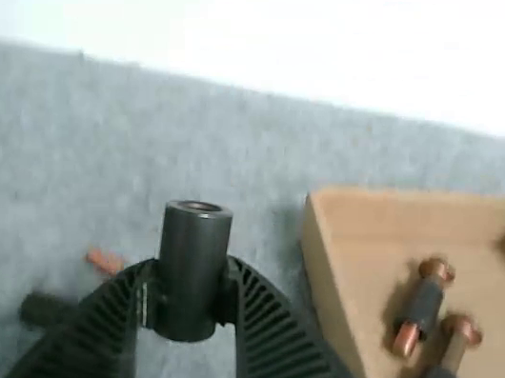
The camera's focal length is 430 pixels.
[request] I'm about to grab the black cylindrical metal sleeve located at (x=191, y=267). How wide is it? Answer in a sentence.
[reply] Side to side, the width of the black cylindrical metal sleeve located at (x=191, y=267) is about 19 mm.
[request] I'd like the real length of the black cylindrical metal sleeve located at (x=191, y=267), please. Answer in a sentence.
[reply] The true length of the black cylindrical metal sleeve located at (x=191, y=267), not its pixel size, is 40 mm.
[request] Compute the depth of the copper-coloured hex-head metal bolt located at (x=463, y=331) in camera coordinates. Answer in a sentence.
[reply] From the lens, the copper-coloured hex-head metal bolt located at (x=463, y=331) is about 225 mm away.
